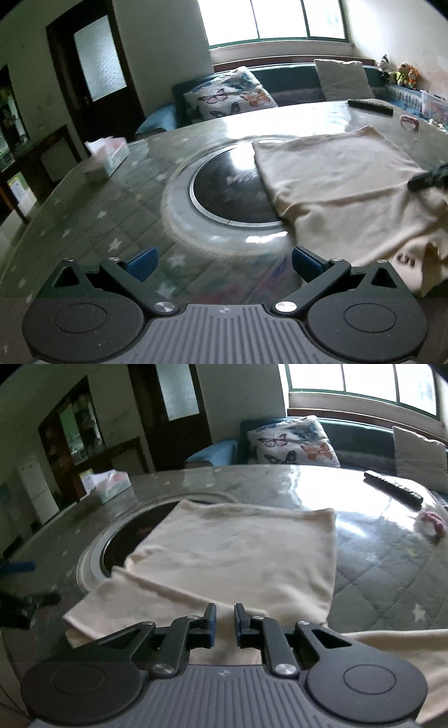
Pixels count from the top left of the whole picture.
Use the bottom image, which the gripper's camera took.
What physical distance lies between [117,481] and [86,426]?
10.563 feet

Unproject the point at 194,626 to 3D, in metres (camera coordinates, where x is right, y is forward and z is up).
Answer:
(-0.015, 0.099, -0.034)

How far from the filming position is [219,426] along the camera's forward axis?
1.770 m

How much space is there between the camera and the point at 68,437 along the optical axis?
115.33 inches

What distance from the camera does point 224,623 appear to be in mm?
156

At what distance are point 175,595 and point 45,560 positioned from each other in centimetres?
42.6

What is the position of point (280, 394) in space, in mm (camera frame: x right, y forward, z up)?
(504, 1370, 1455)

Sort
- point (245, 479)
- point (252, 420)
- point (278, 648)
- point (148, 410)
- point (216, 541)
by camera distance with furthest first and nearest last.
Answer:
point (148, 410), point (252, 420), point (245, 479), point (216, 541), point (278, 648)

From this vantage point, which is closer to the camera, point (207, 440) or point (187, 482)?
point (187, 482)

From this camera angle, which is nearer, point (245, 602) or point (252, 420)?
point (245, 602)

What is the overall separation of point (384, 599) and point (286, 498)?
25.4cm

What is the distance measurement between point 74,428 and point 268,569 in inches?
197.04

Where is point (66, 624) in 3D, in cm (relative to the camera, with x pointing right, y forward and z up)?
(-21.8, 21.8, -9.2)

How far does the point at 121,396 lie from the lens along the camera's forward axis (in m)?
1.776

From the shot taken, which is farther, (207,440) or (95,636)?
(207,440)

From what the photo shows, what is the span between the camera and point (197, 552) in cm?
28.0

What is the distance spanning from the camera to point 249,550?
0.262m

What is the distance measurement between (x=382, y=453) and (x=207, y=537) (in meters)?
1.810

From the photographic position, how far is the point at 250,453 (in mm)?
1508

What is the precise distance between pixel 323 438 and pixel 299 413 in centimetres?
67.4

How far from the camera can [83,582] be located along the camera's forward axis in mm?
285

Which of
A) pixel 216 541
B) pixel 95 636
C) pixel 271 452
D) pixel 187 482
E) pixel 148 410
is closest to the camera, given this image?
pixel 95 636

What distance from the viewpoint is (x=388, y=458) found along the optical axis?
46.48 inches
